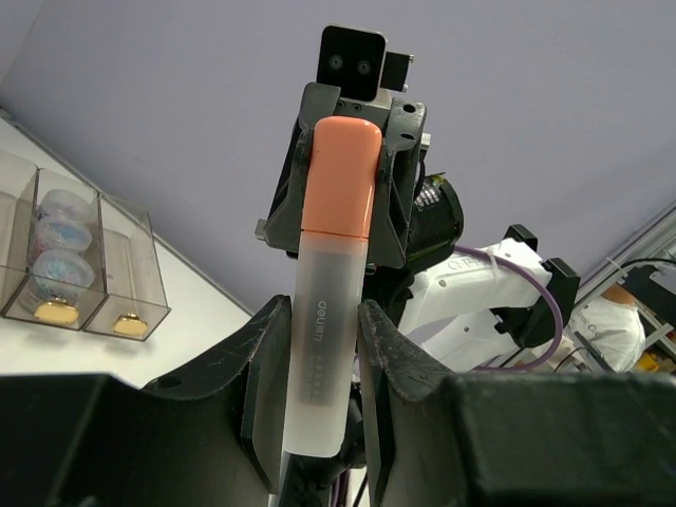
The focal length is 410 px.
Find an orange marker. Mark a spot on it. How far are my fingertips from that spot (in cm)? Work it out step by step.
Where the fingertips would meet: at (325, 304), depth: about 14.9 cm
Orange marker: at (345, 143), depth: about 14.2 cm
Ahead = object depth - fingertip depth = 14.2 - 14.9 = -0.7 cm
Right of the fingertips: about 0.7 cm
Down from the fingertips: about -5.6 cm
Distance = sqrt(ahead^2 + right^2 + down^2) = sqrt((-0.7)^2 + 0.7^2 + (-5.6)^2) = 5.7 cm
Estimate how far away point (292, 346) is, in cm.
14.8
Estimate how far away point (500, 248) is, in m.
0.432
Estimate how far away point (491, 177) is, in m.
0.709
